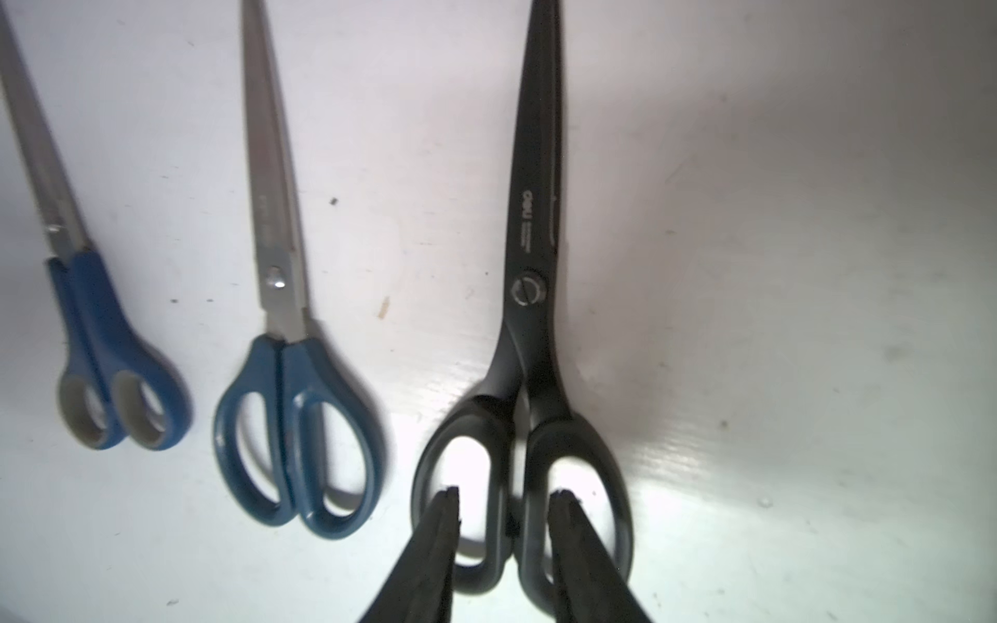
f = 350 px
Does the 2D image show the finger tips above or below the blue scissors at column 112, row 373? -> below
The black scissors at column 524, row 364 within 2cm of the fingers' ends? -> no
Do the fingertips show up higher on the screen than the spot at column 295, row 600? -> yes
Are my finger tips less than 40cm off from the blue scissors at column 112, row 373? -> yes
